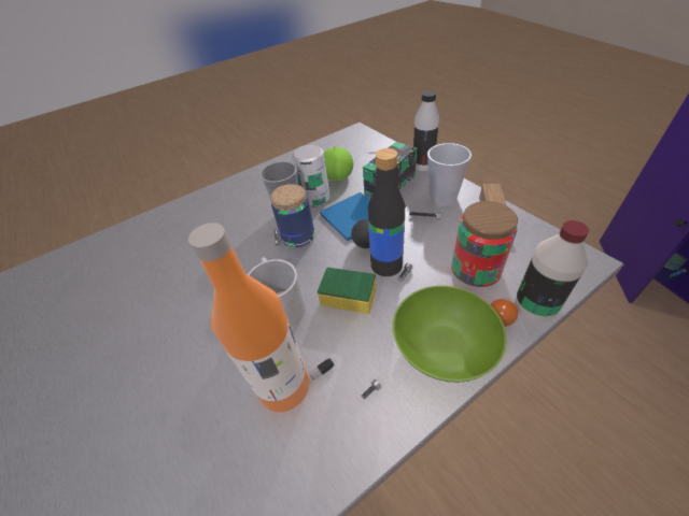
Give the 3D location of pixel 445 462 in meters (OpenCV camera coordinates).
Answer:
(0.325, 0.663, 1.129)

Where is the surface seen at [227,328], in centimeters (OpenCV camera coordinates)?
(-11.5, 7.0, 34.4)

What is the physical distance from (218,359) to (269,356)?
0.697 ft

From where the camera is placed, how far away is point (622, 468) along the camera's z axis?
107.6cm

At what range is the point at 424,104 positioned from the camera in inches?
29.81

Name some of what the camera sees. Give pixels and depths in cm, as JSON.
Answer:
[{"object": "bottle", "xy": [425, 129], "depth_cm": 78.1}, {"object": "sponge", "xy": [347, 289], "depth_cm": 57.2}, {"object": "cup", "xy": [447, 174], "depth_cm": 68.9}]

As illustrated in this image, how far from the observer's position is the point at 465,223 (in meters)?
0.535

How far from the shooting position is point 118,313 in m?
0.633

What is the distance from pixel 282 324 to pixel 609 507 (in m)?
1.237

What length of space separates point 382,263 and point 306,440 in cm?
30.0

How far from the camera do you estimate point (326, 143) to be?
99.3 centimetres

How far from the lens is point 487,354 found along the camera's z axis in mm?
496

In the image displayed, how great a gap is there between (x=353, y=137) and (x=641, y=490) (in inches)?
52.88

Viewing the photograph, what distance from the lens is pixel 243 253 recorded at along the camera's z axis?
712 millimetres

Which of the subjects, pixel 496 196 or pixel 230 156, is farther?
pixel 230 156

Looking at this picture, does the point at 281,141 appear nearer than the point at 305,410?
No

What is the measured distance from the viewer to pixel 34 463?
0.467 metres

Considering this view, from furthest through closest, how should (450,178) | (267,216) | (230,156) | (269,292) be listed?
(230,156) → (267,216) → (450,178) → (269,292)
